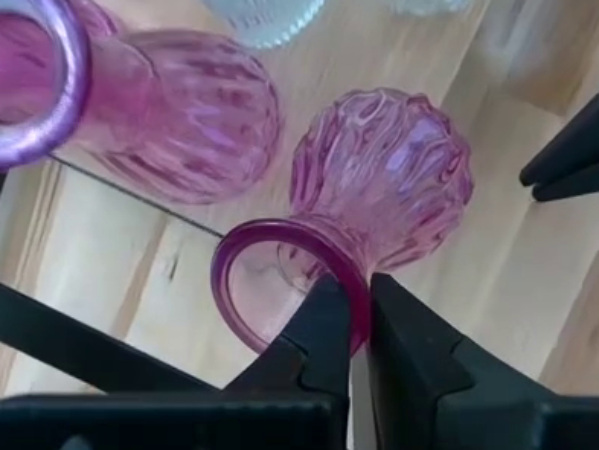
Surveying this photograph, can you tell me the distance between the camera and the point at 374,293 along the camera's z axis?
94 millimetres

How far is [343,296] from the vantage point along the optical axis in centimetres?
9.2

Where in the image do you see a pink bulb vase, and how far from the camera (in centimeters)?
(383, 176), 13.5 centimeters

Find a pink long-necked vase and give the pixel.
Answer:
[55, 86]

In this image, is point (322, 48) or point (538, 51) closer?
point (322, 48)

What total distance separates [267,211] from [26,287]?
15.5 centimetres

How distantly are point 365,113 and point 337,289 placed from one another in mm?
67

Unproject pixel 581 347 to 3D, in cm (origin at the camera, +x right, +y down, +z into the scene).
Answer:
(15.4, 6.7, 26.4)

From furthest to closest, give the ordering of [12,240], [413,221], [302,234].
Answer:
[12,240] > [413,221] > [302,234]

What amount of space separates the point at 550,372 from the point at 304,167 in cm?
21.4

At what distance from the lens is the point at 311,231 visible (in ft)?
0.361

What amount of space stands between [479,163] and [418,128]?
12.9 cm

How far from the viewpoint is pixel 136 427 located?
0.035m

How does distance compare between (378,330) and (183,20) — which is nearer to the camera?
(378,330)

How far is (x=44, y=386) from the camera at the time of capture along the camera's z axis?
0.296 meters

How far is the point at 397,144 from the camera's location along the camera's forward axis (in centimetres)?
14.0

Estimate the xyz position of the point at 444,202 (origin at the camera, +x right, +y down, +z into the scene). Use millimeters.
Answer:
(42, -7, 142)

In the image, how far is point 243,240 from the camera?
0.375 ft

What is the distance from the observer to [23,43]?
8.1 centimetres
